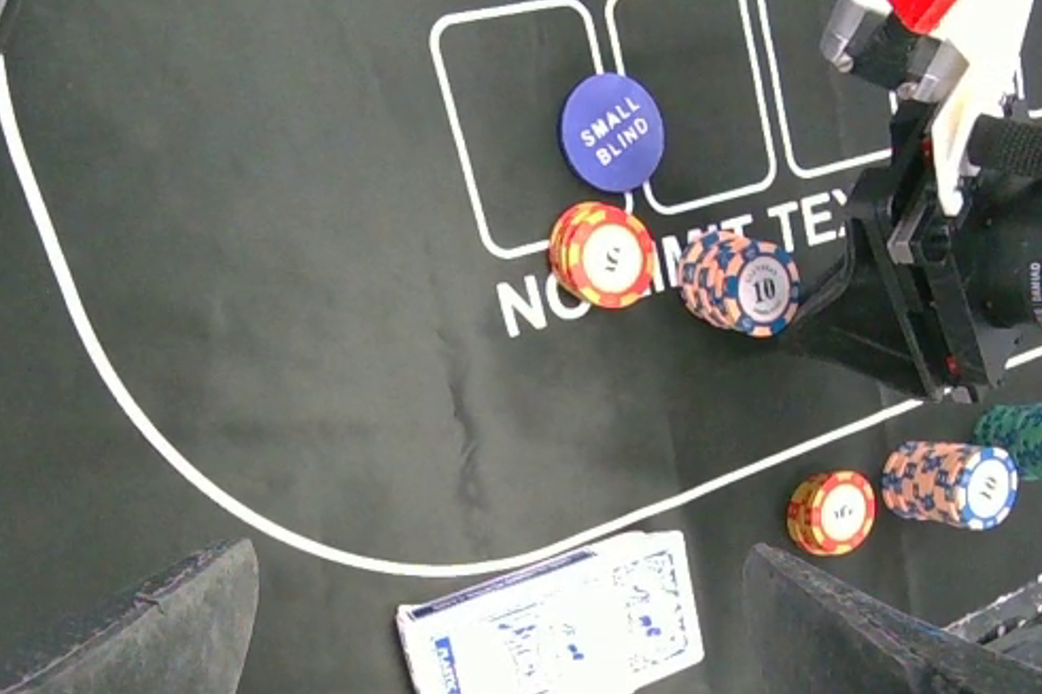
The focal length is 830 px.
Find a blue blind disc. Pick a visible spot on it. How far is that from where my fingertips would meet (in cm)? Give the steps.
Where the fingertips would meet: at (498, 564), depth ≈ 14.9 cm
Blue blind disc: at (612, 128), depth ≈ 34.6 cm
Ahead = object depth - fingertip depth = 34.6 - 14.9 = 19.7 cm
Right of the fingertips ≈ 4.5 cm
Down from the fingertips ≈ -15.8 cm
Distance = sqrt(ahead^2 + right^2 + down^2) = sqrt(19.7^2 + 4.5^2 + (-15.8)^2) = 25.7 cm
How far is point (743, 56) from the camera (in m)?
0.370
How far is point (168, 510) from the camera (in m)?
0.304
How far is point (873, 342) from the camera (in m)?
0.327
